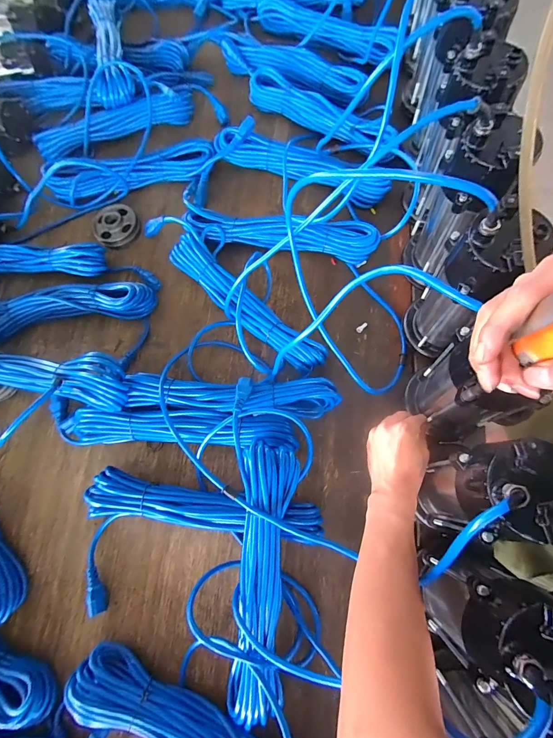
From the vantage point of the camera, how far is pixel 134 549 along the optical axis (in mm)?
514

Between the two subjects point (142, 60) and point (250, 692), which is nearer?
point (250, 692)

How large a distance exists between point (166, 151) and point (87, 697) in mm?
916

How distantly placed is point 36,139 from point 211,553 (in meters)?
0.930

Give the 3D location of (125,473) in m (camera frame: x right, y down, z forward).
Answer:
(-0.240, 0.173, 0.534)

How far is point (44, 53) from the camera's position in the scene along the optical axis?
85.0cm

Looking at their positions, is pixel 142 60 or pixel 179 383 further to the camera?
pixel 142 60

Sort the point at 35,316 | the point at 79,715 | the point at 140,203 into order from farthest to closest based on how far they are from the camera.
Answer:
the point at 140,203, the point at 35,316, the point at 79,715

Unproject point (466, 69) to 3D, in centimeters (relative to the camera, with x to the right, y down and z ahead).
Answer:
(23.6, -36.3, 45.0)

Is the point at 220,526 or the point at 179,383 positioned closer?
the point at 220,526

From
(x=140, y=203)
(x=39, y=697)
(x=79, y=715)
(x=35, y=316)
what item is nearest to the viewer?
(x=79, y=715)

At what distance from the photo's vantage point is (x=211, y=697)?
423 mm

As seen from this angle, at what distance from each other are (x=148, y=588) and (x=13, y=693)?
0.655ft

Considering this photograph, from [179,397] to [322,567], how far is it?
0.332 m

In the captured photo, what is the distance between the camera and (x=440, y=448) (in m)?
0.495

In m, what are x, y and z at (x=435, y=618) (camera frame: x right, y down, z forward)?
(0.193, 0.306, 0.389)

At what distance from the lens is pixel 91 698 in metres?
0.400

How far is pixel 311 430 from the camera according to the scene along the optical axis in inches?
21.40

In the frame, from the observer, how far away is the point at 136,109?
78.0cm

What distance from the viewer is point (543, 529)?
26.4cm

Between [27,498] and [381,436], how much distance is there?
1.893 ft

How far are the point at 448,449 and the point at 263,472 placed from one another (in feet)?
0.908

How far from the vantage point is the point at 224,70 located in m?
0.857
